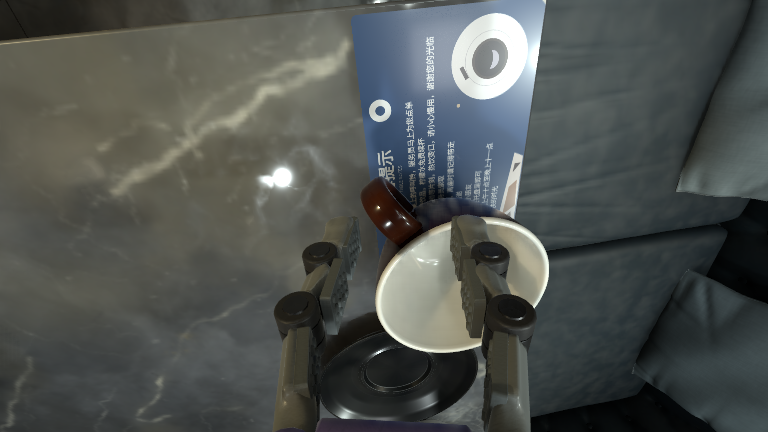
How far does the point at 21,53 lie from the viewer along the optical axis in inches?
6.37

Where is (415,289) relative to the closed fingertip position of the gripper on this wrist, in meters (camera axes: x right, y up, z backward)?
(0.016, -0.042, -0.115)

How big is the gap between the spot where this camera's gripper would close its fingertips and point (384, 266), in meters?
0.052

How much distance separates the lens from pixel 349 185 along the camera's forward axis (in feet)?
0.731

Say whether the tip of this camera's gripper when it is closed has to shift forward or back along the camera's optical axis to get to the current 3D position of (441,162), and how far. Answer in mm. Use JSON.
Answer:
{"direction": "forward", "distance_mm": 94}

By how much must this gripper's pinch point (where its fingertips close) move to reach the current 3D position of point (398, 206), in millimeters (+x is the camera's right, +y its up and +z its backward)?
(-1, 19, -33)

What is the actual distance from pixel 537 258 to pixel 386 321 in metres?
0.098

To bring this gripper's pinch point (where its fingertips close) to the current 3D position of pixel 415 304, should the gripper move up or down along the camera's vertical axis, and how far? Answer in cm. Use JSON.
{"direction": "down", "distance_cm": 5.1}

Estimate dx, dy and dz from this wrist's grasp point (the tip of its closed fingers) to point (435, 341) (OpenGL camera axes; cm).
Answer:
(2.7, -7.1, -9.1)

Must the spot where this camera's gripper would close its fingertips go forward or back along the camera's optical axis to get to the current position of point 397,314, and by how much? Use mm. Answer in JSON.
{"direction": "forward", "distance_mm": 88}

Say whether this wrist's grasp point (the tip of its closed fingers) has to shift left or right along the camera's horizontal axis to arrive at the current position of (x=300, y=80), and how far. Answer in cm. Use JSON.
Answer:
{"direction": "left", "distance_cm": 5.6}

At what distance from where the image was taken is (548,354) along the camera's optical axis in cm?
90.4

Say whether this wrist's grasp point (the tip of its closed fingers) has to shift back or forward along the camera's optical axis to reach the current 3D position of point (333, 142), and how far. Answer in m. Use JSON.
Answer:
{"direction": "forward", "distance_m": 0.077}

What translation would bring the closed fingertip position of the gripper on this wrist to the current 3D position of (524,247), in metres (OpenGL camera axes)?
(0.080, -0.006, -0.073)

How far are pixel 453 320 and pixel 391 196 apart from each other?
120 millimetres

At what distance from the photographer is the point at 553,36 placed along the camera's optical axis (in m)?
0.483

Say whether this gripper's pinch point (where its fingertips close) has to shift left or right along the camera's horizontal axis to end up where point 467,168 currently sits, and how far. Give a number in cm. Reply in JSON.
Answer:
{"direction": "right", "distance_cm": 5.1}

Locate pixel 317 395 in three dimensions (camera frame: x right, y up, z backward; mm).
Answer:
(-17, -46, -83)

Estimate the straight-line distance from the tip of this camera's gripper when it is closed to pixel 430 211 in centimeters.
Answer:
6.1

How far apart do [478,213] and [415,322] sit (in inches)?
3.82
